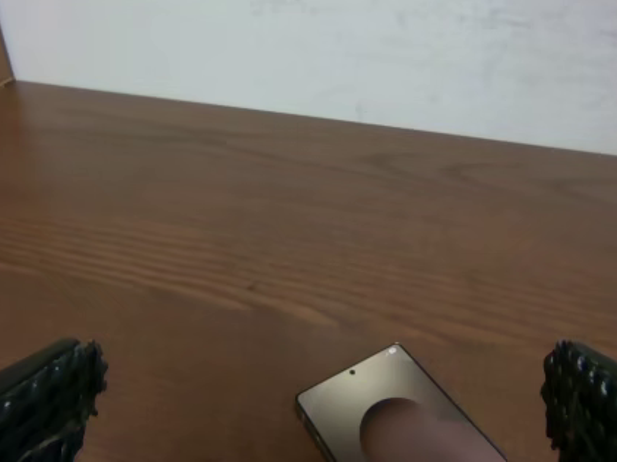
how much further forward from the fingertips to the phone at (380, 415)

About 10.5 centimeters

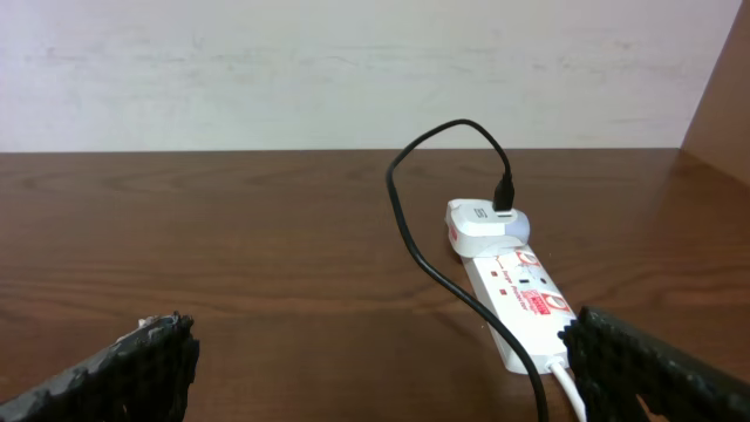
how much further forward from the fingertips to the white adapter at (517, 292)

About 17.6 centimeters

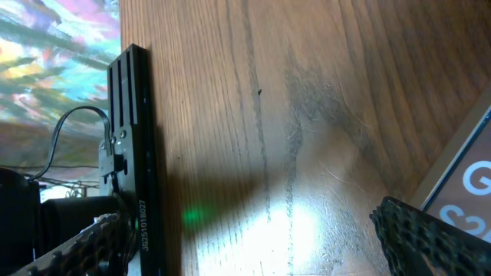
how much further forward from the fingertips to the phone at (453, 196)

About 2.7 centimeters

